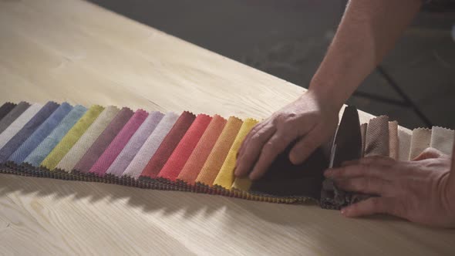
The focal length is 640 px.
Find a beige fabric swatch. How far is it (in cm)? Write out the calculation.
Pixel: (87, 139)
Edges: (62, 169), (115, 106)
Apparent span = sqrt((115 - 62)**2 + (169 - 106)**2) = 82 px
Physical span ~ 12.2 cm
Depth = focal length * physical span / apparent span = 640 * 12.2 / 82 = 95.2 cm
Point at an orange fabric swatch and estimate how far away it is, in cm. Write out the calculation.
Pixel: (219, 152)
Edges: (203, 183), (237, 118)
Apparent span = sqrt((237 - 203)**2 + (183 - 118)**2) = 73 px
Physical span ~ 10.4 cm
Depth = focal length * physical span / apparent span = 640 * 10.4 / 73 = 91.2 cm
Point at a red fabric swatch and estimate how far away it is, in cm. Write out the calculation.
Pixel: (168, 145)
Edges: (146, 176), (190, 113)
Apparent span = sqrt((190 - 146)**2 + (176 - 113)**2) = 77 px
Physical span ~ 11.1 cm
Depth = focal length * physical span / apparent span = 640 * 11.1 / 77 = 92.3 cm
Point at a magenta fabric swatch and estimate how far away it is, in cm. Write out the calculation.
Pixel: (119, 143)
Edges: (95, 173), (143, 110)
Apparent span = sqrt((143 - 95)**2 + (173 - 110)**2) = 79 px
Physical span ~ 11.7 cm
Depth = focal length * physical span / apparent span = 640 * 11.7 / 79 = 94.8 cm
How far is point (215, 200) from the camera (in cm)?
86.4
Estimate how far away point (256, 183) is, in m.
0.86
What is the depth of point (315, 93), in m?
0.91
